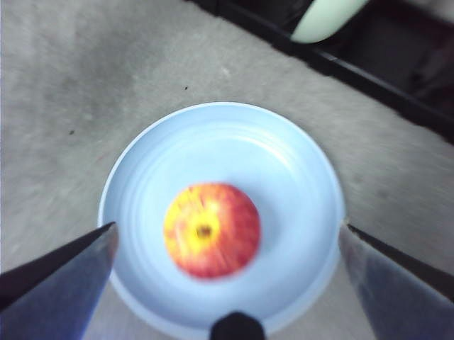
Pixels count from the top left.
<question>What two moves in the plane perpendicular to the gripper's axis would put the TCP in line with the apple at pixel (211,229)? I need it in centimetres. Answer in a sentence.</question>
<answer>Move the gripper 1.4 cm to the left and 4.3 cm down.</answer>
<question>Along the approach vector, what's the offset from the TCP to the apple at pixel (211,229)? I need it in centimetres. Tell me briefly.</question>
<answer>Close to 7.0 cm.</answer>
